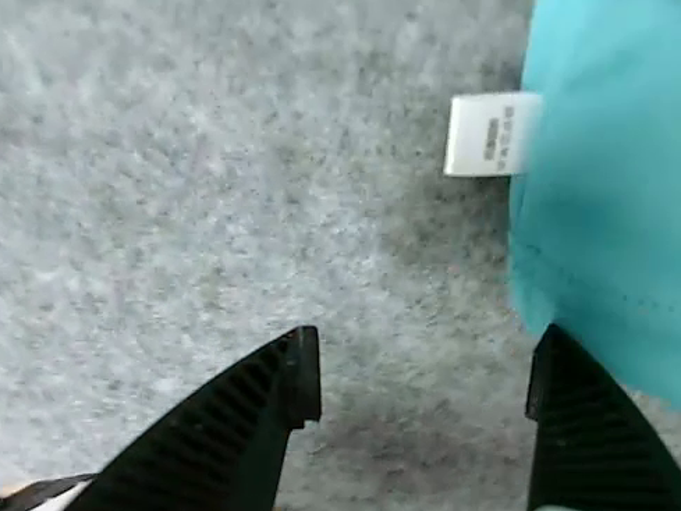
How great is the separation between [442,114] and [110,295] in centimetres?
10.2

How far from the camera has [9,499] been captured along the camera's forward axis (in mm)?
207

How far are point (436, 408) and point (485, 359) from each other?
0.076 feet

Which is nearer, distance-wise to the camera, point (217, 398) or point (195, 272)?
point (217, 398)

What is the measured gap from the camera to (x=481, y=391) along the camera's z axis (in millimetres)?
187

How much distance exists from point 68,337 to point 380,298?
91 mm

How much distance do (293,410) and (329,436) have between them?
84 millimetres

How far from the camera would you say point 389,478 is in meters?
0.21

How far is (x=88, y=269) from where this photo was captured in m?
0.17

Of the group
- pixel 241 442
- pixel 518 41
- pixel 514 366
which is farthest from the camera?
pixel 514 366

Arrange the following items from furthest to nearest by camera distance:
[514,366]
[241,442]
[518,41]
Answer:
[514,366]
[518,41]
[241,442]

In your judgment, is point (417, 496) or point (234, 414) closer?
point (234, 414)

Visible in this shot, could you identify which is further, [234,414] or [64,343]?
[64,343]

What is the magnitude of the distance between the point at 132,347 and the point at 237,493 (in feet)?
0.35

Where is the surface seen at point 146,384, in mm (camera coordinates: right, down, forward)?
(-58, 39, 192)

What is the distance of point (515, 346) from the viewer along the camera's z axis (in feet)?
0.58

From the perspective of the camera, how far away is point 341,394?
19.0 cm

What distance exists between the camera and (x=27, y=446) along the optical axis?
20.8 centimetres

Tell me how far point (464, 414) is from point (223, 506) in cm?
12.0

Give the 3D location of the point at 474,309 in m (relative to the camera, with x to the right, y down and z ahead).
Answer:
(0.037, 0.015, 0.173)

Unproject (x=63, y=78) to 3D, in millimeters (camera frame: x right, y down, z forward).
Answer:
(-64, -41, 146)

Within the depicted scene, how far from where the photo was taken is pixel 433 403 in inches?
7.50

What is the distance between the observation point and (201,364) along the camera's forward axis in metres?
0.19
